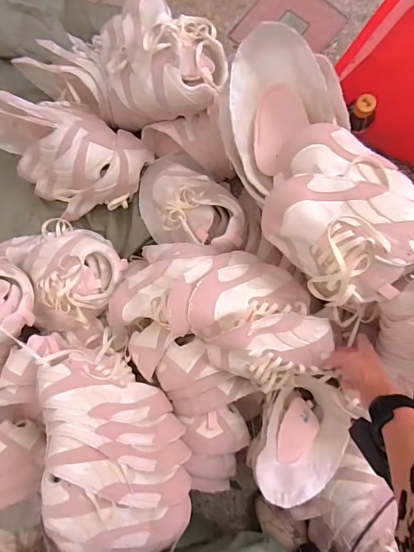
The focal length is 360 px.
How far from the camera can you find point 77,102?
0.745 meters

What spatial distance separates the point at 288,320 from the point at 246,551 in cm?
35.3

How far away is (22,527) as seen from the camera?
29.15 inches

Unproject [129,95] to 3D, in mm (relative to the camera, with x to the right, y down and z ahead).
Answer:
(-142, -328, 672)

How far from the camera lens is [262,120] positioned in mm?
550

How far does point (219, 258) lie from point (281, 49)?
29.5cm

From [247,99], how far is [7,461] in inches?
29.46

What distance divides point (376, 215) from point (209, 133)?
37.8cm

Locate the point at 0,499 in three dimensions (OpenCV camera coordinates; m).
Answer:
(-0.384, 0.416, 0.638)

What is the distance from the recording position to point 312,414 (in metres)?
0.696

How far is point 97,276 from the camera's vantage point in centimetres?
66.2

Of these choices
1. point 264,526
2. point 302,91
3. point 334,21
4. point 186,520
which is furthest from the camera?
point 334,21

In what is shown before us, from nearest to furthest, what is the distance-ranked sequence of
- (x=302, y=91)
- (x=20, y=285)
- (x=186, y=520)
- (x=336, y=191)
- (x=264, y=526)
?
1. (x=336, y=191)
2. (x=302, y=91)
3. (x=186, y=520)
4. (x=20, y=285)
5. (x=264, y=526)

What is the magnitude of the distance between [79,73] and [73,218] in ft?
0.901

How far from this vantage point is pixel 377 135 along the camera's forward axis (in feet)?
2.257

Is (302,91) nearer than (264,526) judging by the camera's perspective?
Yes

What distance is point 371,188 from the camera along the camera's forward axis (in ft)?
1.510

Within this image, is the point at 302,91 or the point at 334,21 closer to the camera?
the point at 302,91

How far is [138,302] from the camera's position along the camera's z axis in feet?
1.994

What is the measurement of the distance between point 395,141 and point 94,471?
75.7 cm

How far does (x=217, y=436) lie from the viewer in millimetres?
609

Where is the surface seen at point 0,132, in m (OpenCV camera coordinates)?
(-0.415, -0.286, 0.725)
